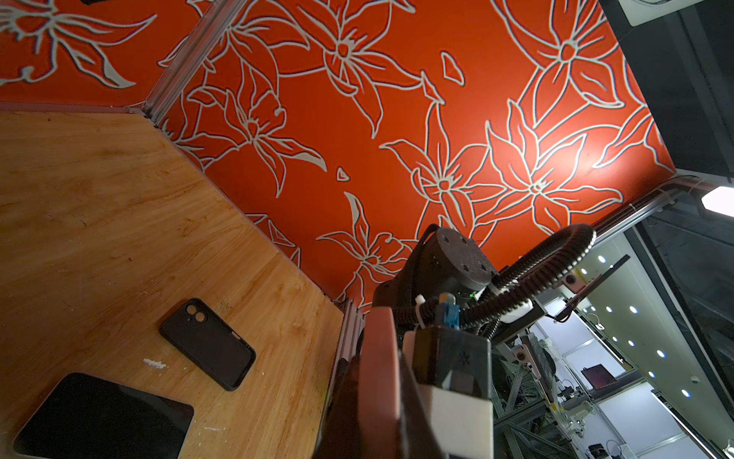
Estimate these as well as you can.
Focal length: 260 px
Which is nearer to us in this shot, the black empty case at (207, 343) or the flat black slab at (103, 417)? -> the flat black slab
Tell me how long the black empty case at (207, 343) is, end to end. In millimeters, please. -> 152 mm
